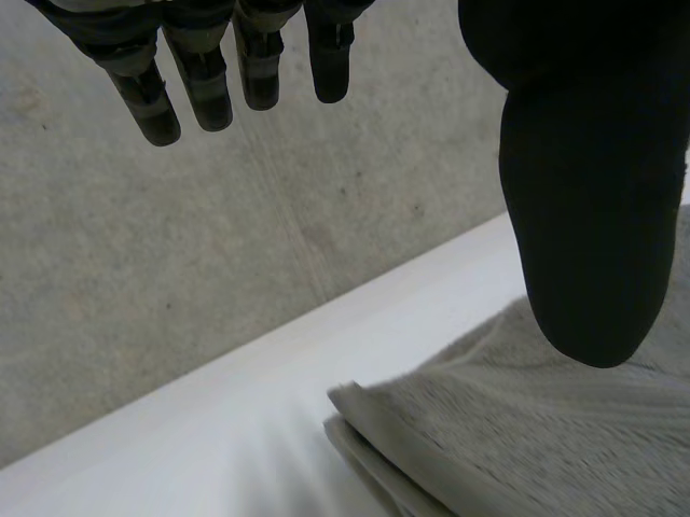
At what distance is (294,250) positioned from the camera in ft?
2.129

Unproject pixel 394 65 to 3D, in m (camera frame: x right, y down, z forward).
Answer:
(0.079, -0.326, 0.696)

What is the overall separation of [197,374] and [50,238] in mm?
258

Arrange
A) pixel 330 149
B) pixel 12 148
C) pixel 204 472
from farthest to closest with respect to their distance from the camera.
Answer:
pixel 330 149 → pixel 12 148 → pixel 204 472

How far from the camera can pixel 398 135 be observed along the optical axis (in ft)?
2.307

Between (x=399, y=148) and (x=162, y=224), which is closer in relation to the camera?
(x=162, y=224)

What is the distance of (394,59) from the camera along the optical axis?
69.5 centimetres

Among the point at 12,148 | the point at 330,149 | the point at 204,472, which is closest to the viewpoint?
the point at 204,472

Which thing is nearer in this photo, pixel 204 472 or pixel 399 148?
pixel 204 472

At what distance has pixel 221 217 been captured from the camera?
23.99 inches

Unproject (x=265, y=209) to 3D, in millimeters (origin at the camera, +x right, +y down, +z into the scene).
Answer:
(-119, -78, 631)

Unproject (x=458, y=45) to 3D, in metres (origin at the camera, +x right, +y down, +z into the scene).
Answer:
(0.198, -0.381, 0.739)

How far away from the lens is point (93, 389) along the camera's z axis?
559 mm

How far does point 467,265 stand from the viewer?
0.587 metres

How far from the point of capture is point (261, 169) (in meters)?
0.627

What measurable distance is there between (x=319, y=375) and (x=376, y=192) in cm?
35.5

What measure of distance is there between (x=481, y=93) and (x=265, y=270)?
1.634 ft

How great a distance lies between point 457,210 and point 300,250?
0.964 ft

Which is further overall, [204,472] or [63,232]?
[63,232]

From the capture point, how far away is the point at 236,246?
61.8 cm

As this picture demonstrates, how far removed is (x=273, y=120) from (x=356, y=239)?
222mm

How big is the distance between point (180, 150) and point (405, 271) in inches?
14.82

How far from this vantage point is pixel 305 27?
642 millimetres
